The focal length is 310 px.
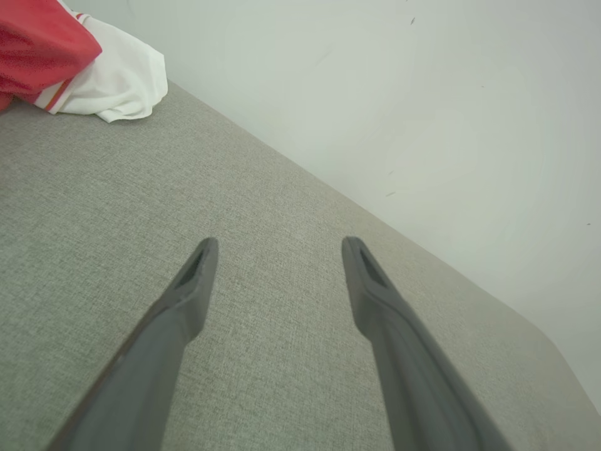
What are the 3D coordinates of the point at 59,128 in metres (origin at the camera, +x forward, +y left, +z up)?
(0.222, 0.189, 0.077)

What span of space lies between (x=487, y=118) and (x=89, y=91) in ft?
2.024

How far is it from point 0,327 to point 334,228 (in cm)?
30.1

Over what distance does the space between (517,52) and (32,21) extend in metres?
0.644

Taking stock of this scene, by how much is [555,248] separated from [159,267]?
0.840 meters

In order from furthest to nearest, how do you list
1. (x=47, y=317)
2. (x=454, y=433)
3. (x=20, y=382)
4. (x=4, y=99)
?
1. (x=4, y=99)
2. (x=47, y=317)
3. (x=20, y=382)
4. (x=454, y=433)

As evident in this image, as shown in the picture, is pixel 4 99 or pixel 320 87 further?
pixel 320 87

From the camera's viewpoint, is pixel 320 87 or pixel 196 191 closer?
pixel 196 191

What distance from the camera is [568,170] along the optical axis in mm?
613

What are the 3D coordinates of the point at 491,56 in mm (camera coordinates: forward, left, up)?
(521, -315, 279)

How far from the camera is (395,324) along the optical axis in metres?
0.075

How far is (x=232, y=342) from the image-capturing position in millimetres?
188

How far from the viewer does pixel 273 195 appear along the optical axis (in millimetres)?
335

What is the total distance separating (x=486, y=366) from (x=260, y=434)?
1.006ft

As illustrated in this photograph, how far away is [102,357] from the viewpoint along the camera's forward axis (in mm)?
143

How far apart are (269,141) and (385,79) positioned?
0.237 m

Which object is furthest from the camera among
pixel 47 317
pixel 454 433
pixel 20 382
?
pixel 47 317

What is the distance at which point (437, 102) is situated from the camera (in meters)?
0.564

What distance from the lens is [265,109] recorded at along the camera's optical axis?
0.584 m

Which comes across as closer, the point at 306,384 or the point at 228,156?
the point at 306,384

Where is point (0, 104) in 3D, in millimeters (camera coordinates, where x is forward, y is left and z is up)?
(194, 212, 87)

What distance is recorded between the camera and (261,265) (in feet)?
0.804

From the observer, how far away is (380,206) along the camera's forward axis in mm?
680
